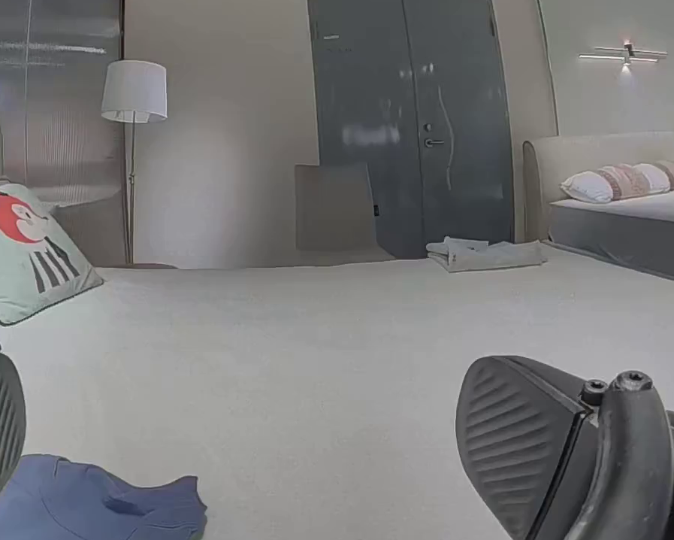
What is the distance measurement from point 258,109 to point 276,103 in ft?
0.431

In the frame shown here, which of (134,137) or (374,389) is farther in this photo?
(134,137)

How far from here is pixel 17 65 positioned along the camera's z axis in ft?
4.340

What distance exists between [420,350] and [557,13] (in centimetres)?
343.7

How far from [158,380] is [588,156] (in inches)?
128.01

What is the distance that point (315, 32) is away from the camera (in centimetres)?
264.7

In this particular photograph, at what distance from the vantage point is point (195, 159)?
2.696m

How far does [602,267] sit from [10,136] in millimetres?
2163

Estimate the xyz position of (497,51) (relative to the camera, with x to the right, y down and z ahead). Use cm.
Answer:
(129.8, -155.1, 284.3)

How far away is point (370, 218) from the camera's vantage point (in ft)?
6.717

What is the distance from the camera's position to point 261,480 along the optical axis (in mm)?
397

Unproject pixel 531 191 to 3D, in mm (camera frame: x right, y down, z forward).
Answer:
(1456, -499, 2975)

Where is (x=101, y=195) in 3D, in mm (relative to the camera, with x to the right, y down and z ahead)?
(-1423, -403, 2292)

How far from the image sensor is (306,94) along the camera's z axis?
2.732 meters

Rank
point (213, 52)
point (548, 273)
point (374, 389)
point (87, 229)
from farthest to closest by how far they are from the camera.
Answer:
point (213, 52)
point (87, 229)
point (548, 273)
point (374, 389)

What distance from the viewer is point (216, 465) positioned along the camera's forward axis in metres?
0.415

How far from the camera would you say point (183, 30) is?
251.3 centimetres

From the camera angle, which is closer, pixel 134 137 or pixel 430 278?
pixel 430 278

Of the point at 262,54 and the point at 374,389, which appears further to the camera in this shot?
the point at 262,54

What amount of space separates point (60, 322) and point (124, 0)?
2794 millimetres

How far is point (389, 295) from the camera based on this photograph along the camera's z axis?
102.1cm

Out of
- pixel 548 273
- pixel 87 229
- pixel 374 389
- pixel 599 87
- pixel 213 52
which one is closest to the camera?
pixel 374 389

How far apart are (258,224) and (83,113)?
1.353m
